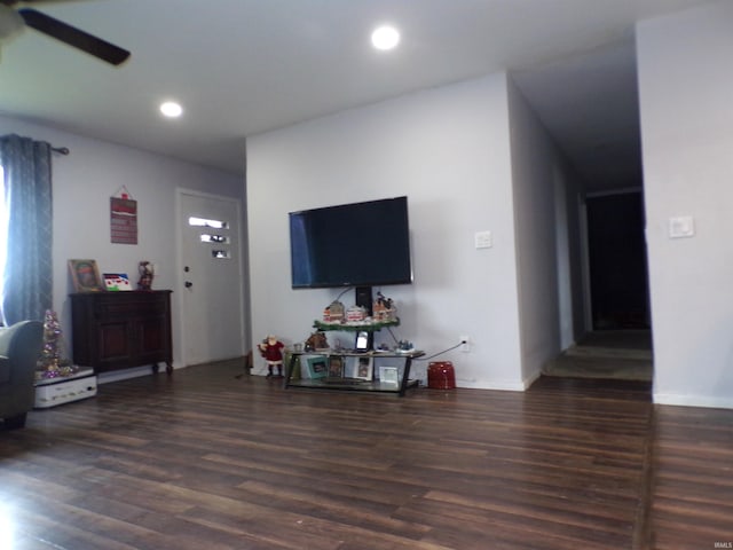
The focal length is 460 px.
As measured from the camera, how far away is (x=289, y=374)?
389cm

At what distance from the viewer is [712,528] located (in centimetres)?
143

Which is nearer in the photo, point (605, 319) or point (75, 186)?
point (75, 186)

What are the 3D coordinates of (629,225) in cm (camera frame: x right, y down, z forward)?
(417, -79, 737)

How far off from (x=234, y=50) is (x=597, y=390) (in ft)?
11.2

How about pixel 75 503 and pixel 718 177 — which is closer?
pixel 75 503

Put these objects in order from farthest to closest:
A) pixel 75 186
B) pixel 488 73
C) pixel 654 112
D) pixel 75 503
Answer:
pixel 75 186 → pixel 488 73 → pixel 654 112 → pixel 75 503

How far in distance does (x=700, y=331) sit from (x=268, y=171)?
373cm

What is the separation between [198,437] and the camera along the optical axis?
8.59ft

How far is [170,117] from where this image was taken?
414cm

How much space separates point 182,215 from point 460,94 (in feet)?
11.5

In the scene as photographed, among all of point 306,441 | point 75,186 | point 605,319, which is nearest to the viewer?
point 306,441

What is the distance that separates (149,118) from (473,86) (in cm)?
282

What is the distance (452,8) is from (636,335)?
5.15 metres

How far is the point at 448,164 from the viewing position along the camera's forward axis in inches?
145

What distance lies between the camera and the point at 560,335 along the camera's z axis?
5.18 meters

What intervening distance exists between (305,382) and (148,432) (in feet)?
4.74

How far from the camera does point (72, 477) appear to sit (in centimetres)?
210

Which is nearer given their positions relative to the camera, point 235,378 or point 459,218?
point 459,218

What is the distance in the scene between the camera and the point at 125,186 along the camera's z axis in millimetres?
4906

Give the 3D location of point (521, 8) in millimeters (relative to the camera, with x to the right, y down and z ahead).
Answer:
(892, -1531, 2672)

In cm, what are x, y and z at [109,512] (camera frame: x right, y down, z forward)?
(-96, 88, 173)

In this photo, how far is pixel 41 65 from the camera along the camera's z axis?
3117 mm
